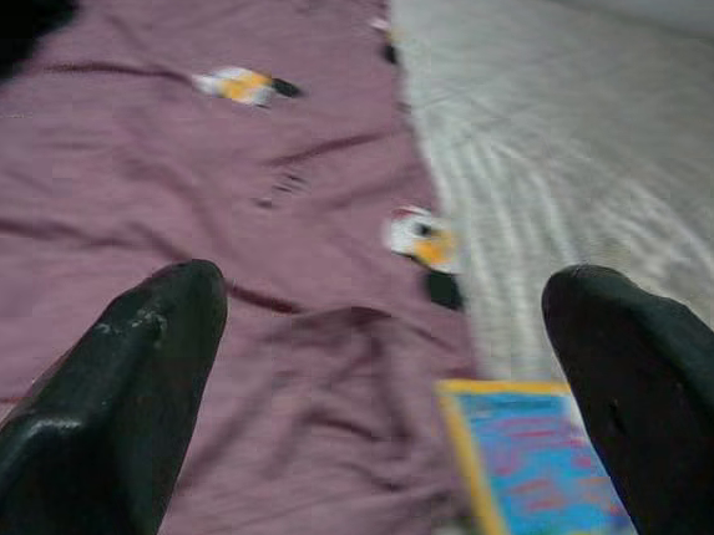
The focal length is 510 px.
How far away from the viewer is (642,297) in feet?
0.253

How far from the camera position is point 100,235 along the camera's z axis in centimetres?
42.3

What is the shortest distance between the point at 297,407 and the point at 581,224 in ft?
1.530

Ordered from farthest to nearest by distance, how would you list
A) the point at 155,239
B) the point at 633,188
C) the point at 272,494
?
the point at 633,188 > the point at 155,239 > the point at 272,494

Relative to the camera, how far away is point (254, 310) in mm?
407

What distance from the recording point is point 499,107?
80.8cm

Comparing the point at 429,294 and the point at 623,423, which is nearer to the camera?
the point at 623,423

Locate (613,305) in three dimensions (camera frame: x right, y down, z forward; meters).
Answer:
(0.040, 0.006, 0.078)

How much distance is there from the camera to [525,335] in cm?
49.0

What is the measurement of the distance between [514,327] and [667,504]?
0.444 metres

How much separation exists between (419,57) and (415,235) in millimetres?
482

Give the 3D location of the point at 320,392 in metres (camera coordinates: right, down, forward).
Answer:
(-0.025, 0.086, 0.347)

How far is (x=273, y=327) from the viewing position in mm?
359

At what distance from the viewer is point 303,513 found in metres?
0.288

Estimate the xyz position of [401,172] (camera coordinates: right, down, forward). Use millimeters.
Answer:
(52, -111, 585)

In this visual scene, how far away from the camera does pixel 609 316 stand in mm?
79

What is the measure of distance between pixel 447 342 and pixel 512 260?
0.575 ft

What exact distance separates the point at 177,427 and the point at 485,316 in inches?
17.52

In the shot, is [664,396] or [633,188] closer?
[664,396]

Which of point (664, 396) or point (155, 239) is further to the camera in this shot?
point (155, 239)

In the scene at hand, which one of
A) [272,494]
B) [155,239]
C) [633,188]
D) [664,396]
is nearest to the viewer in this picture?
[664,396]

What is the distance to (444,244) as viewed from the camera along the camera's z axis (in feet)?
1.753

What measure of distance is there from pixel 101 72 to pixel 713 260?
0.803m
